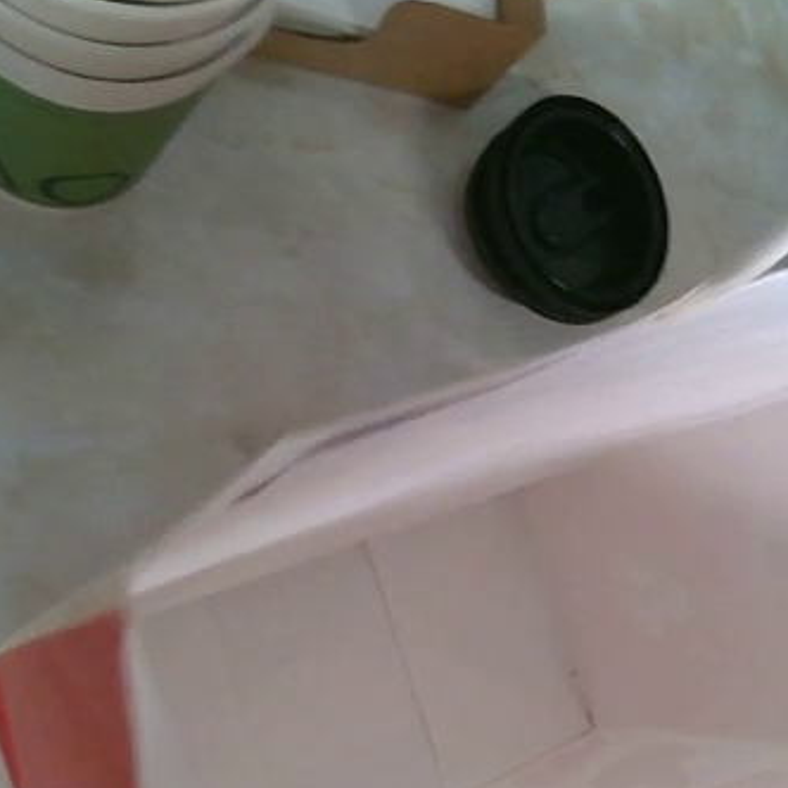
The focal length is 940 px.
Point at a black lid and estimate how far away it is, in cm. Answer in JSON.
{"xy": [568, 224], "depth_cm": 39.3}
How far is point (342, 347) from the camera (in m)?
0.359
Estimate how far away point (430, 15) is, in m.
0.333
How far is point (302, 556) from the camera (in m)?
0.328
